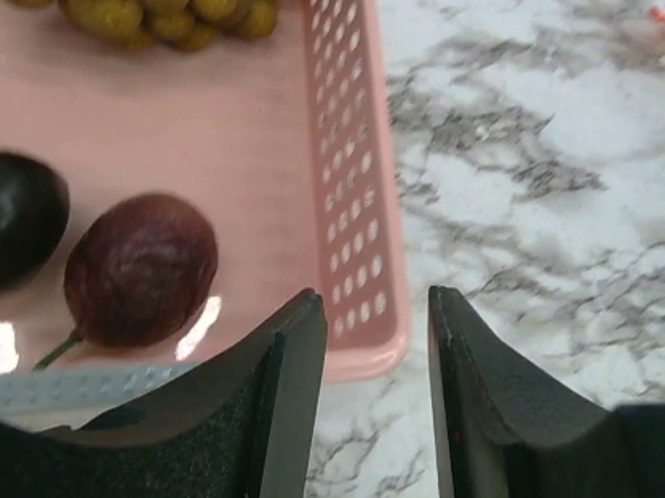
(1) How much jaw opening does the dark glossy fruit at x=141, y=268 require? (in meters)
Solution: Around 0.064 m across.
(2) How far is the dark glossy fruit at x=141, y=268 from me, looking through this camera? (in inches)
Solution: 9.0 in, roughly.
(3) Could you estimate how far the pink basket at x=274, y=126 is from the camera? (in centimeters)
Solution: Roughly 32.6 cm from the viewpoint.
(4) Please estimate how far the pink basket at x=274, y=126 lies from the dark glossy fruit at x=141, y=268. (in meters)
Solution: I get 0.121 m.
